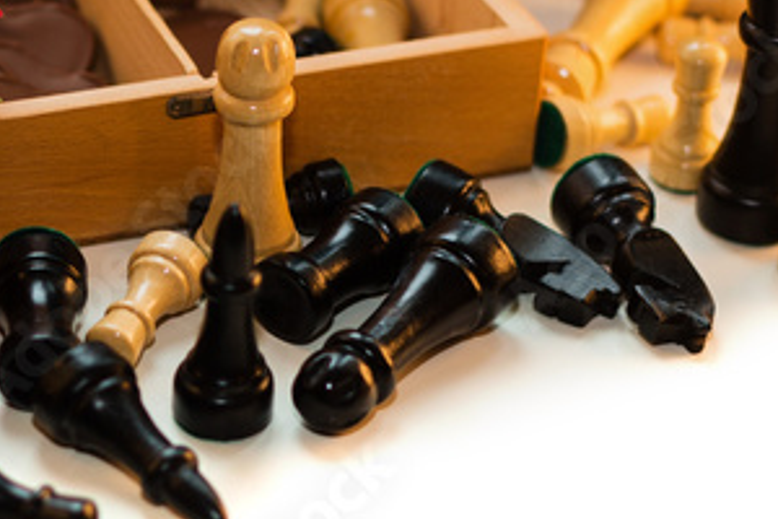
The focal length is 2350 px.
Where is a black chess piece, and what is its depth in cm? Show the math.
Pixel: (226, 346)
Opposite edges: (219, 439), (237, 206)
Size in pixels = sqrt((237 - 219)^2 + (439 - 206)^2) = 234 px
Physical size: about 5.4 cm
Distance from the camera = focal length * physical size / size in pixels = 2350 * 5.4 / 234 = 54.2 cm
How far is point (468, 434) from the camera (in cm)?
56.0
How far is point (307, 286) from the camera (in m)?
0.575
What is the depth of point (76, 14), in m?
0.685
